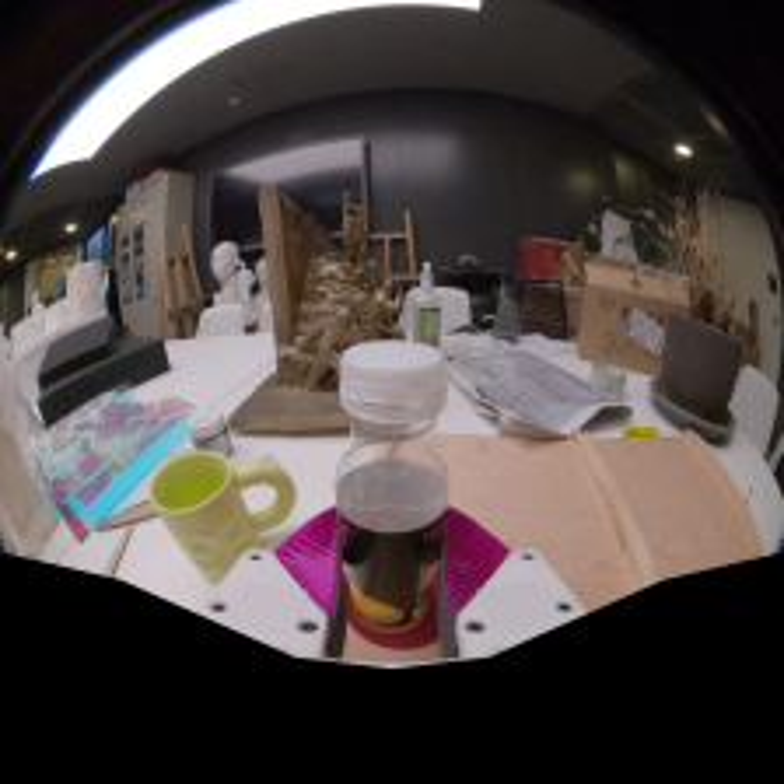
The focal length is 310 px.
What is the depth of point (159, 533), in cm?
22.8
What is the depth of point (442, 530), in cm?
11.1
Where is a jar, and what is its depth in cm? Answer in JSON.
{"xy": [393, 491], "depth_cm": 9.7}
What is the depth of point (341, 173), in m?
1.91
